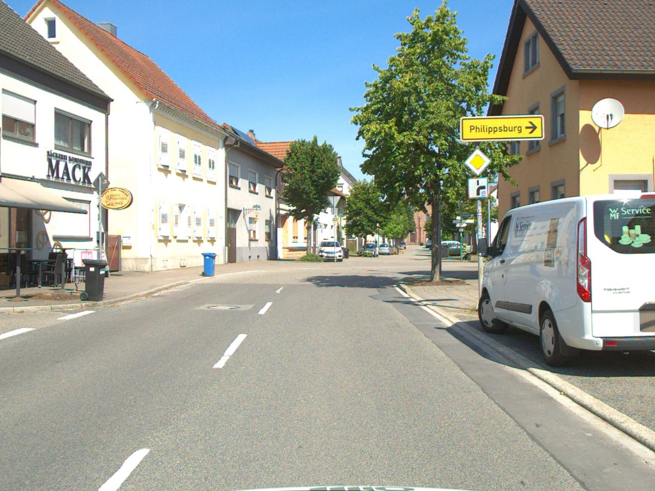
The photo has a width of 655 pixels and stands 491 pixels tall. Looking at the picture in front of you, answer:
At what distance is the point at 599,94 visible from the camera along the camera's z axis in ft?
64.7

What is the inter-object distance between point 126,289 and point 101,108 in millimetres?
8246

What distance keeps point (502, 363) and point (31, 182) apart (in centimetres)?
1656

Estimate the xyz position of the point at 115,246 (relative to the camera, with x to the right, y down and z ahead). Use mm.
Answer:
(-9131, 48, 28430)

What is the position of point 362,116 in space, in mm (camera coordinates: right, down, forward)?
(1139, -3963, 21346)

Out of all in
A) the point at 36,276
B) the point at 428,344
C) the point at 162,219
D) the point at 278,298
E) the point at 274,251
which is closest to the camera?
the point at 428,344

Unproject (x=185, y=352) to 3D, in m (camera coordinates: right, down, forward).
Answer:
(-1.98, 1.42, 9.21)

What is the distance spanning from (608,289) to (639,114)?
15.0 metres

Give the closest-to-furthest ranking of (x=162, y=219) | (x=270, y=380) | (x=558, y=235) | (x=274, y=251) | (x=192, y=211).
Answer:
1. (x=270, y=380)
2. (x=558, y=235)
3. (x=162, y=219)
4. (x=192, y=211)
5. (x=274, y=251)

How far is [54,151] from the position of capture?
2154 cm

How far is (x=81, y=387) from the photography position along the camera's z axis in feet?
22.6

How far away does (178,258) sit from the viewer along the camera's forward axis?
105ft

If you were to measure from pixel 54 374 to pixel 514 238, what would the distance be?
642 cm

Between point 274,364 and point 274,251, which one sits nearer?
point 274,364

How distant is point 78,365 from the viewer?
7984 millimetres

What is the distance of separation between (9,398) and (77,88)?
18600 millimetres

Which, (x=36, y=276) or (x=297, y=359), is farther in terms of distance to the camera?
(x=36, y=276)

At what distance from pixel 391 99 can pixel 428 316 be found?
11035 millimetres

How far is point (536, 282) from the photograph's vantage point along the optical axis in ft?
28.2

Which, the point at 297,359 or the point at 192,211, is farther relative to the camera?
the point at 192,211

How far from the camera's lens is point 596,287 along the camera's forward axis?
7.20 meters

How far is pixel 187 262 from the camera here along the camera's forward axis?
33.0 metres

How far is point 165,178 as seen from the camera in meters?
30.7
